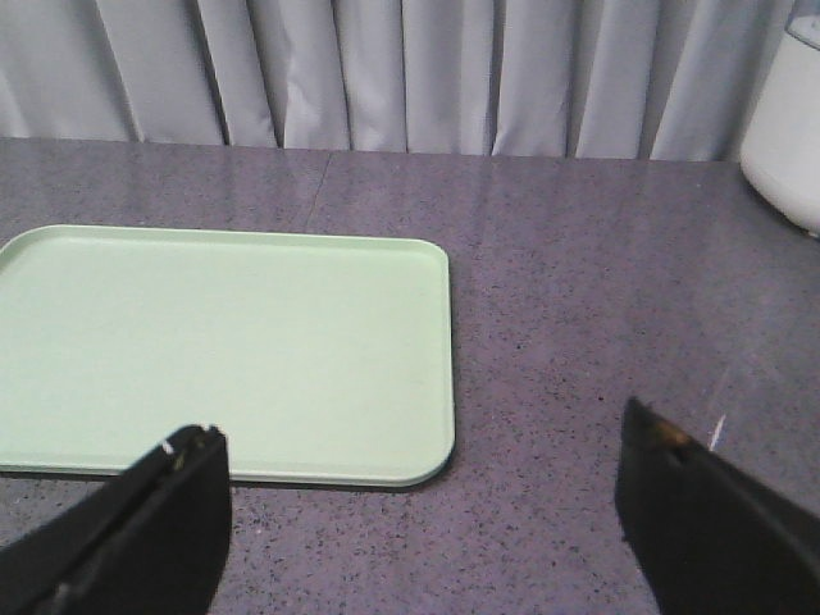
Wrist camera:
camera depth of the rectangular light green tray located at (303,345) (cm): 45.3
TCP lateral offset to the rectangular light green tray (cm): 7.9 left
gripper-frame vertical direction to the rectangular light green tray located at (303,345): down
